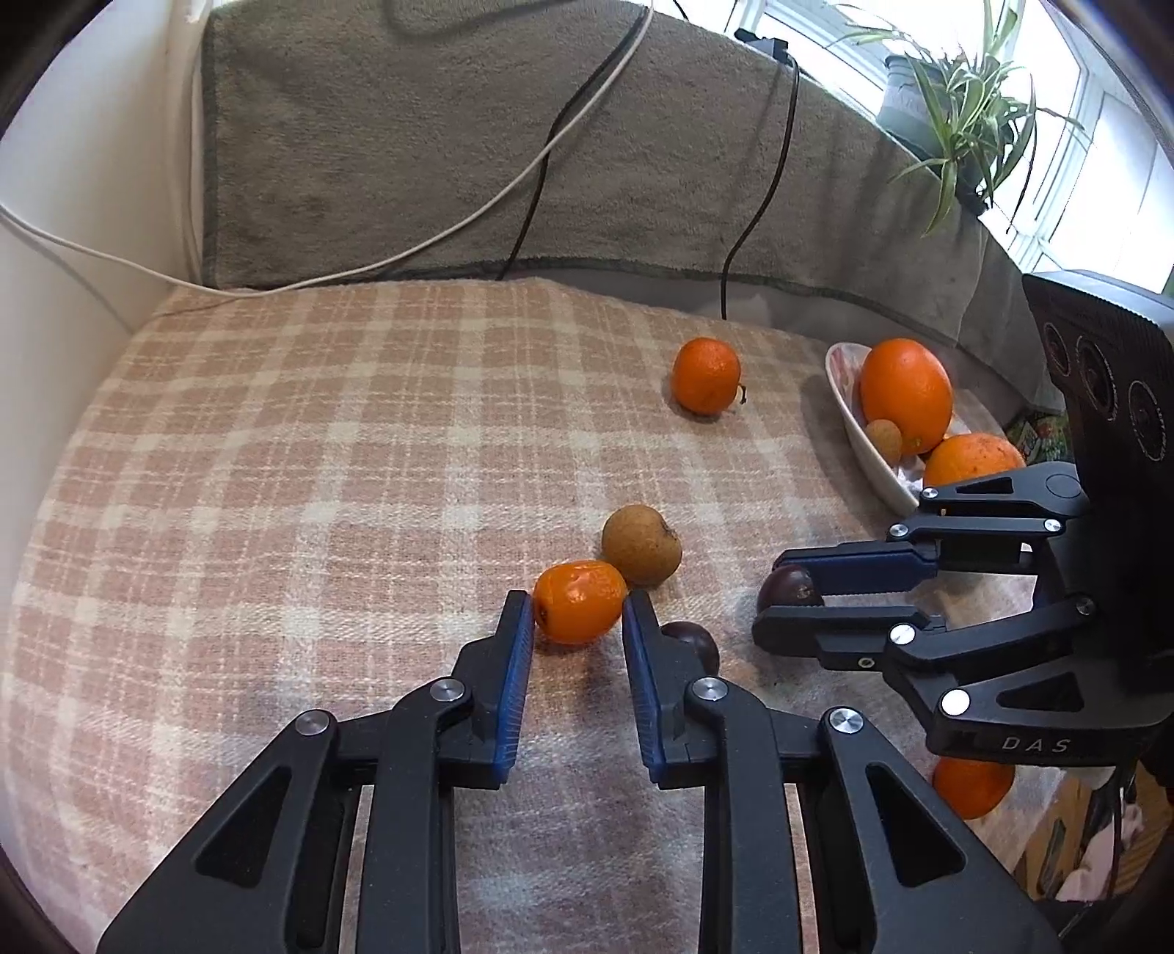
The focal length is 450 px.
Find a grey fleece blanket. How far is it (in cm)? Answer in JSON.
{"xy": [422, 120], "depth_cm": 17.4}
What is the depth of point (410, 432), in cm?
16.5
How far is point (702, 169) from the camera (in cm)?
22.5
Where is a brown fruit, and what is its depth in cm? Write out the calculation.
Pixel: (642, 548)
Edges: (610, 516), (672, 573)
Size in pixels = √((672 − 610)² + (573 − 516)²) = 84 px
Physical size ≈ 2.8 cm
Distance from the camera = focal length × physical size ÷ size in pixels = 450 × 2.8 ÷ 84 = 15.0 cm
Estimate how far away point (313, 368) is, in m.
0.173
